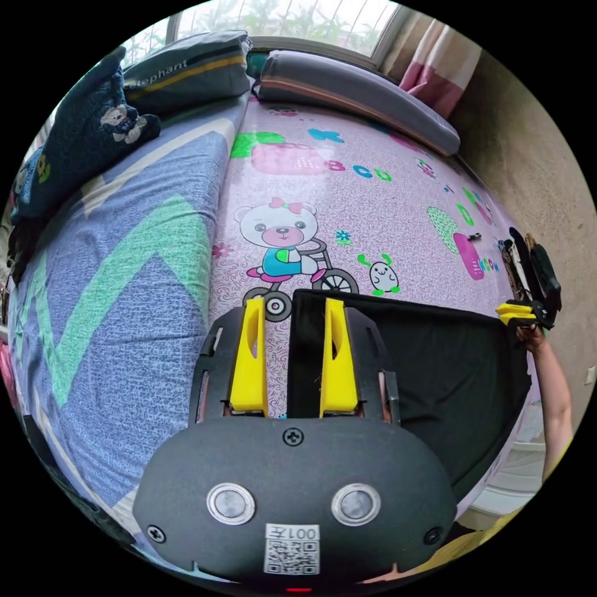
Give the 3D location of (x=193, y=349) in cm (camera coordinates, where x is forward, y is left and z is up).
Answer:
(11.6, 8.2, -3.6)

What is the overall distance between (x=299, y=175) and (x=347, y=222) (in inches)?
4.58

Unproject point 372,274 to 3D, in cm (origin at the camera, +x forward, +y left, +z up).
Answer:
(21.1, -9.1, 3.5)

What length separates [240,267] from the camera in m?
0.183

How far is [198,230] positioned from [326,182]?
217 mm

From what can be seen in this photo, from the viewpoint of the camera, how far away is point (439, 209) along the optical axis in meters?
0.310

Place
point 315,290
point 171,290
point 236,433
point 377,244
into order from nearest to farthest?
point 236,433
point 171,290
point 315,290
point 377,244

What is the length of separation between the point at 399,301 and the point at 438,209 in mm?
322

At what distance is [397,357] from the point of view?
185 mm

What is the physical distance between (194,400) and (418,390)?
0.239 m

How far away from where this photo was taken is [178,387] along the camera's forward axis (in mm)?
101

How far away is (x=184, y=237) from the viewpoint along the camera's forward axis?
13.3 centimetres

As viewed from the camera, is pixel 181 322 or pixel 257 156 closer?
pixel 181 322

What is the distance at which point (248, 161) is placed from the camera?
0.771ft

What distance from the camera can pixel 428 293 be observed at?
0.223 meters

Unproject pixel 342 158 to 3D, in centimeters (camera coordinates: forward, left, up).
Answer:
(28.4, -8.7, 29.7)

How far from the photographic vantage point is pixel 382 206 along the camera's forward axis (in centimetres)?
25.7

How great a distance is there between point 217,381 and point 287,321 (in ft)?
0.368

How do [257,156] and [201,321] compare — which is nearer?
[201,321]

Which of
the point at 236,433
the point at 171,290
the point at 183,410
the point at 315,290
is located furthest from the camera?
the point at 315,290

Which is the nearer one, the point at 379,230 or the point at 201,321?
the point at 201,321

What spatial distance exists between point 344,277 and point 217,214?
0.179 metres

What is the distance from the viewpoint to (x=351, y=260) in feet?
0.692
